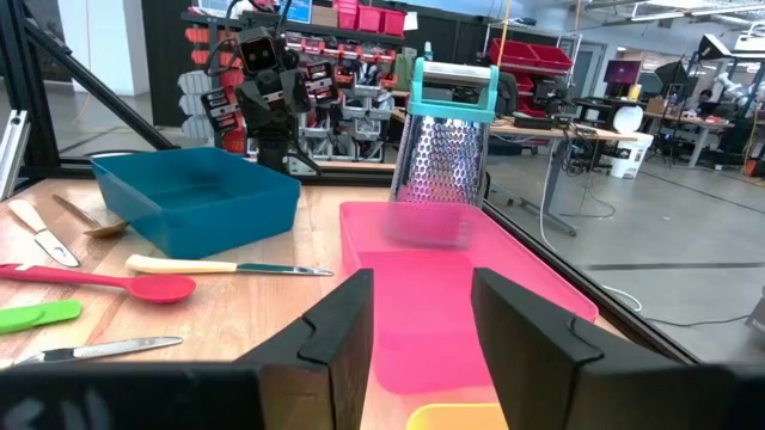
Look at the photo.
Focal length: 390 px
On a mirror-reversed display of this view, which side of the cream-handled knife at <147, 264> would the green spatula at <19, 318> show up on, left or right?
(A) left
(B) right
B
Suppose the green spatula at <19, 318> and the cream-handled knife at <147, 264> trade spots. Would the green spatula at <19, 318> then be the one farther left in the image?
(A) no
(B) yes
A
